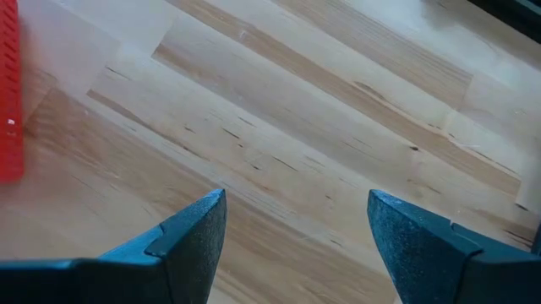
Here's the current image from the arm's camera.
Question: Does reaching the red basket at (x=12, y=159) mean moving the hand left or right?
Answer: left

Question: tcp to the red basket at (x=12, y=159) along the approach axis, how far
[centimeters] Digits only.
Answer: 6.0

